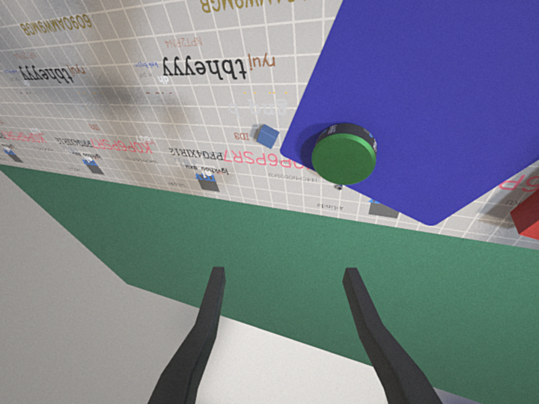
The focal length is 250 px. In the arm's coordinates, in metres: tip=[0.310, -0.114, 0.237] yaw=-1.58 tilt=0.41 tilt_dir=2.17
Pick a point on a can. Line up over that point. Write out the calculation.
Can: at (344, 154)
Going straight down, the gripper lands at: (348, 81)
Offset right in the picture ~ 0.019 m
Offset up in the picture ~ -0.077 m
Picture right, in the arm's axes = (cos(yaw), sin(yaw)) = (cos(-1.58), sin(-1.58)) = (-0.009, -1.000)
Picture up, in the arm's axes = (-sin(yaw), cos(yaw)) = (1.000, -0.009)
Move = offset right * picture right + offset up * picture up = 0.019 * (-0.009, -1.000) + (-0.077) * (1.000, -0.009) = (-0.077, -0.018) m
New position = tip + move = (0.310, -0.114) + (-0.077, -0.018) = (0.233, -0.132) m
Distance to move = sqrt((-0.077)**2 + (-0.018)**2) = 0.079 m
Lined up to begin with (within 0.02 m)? 0.079 >= 0.02, so no
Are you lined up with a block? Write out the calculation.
Block: at (267, 136)
Going straight down, the gripper lands at: (348, 81)
Offset right in the picture ~ -0.095 m
Offset up in the picture ~ -0.085 m
Picture right, in the arm's axes = (cos(yaw), sin(yaw)) = (cos(-1.58), sin(-1.58)) = (-0.009, -1.000)
Picture up, in the arm's axes = (-sin(yaw), cos(yaw)) = (1.000, -0.009)
Move = offset right * picture right + offset up * picture up = -0.095 * (-0.009, -1.000) + (-0.085) * (1.000, -0.009) = (-0.084, 0.096) m
New position = tip + move = (0.310, -0.114) + (-0.084, 0.096) = (0.226, -0.018) m
Distance to move = sqrt((-0.084)**2 + 0.096**2) = 0.128 m
Lined up (within 0.02 m)? 0.128 >= 0.02, so no
